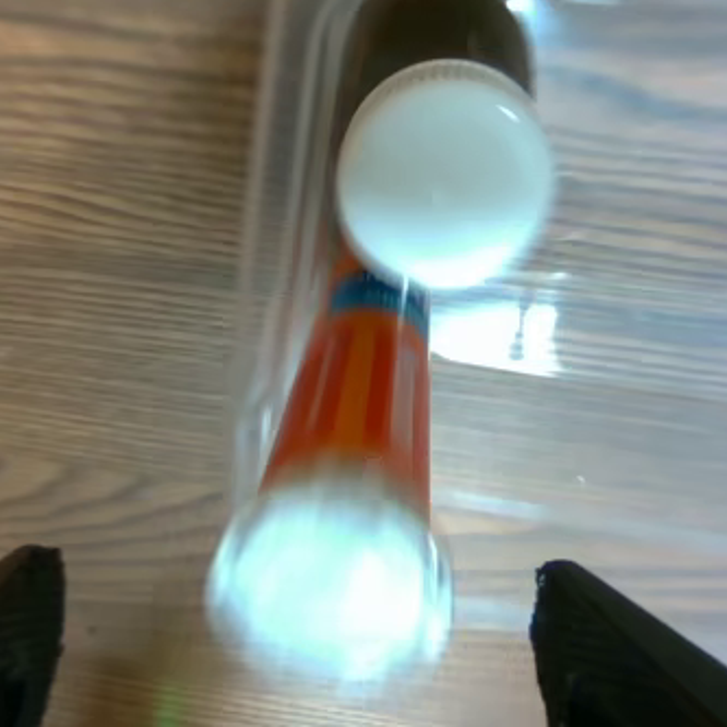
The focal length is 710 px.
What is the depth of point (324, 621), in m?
0.100
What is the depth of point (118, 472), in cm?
27.4
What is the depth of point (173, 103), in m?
0.209
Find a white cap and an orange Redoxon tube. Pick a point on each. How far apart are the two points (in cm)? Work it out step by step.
White cap: at (446, 171), depth: about 9.3 cm
Orange Redoxon tube: at (352, 424), depth: about 10.8 cm
Gap across the image: about 3.7 cm
Depth gap = 10.8 - 9.3 = 1.5 cm
Distance = sqrt(gap across the image^2 + depth gap^2) = sqrt(3.7^2 + 1.5^2) = 4.0 cm
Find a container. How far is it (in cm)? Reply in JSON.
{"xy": [712, 376], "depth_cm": 22.7}
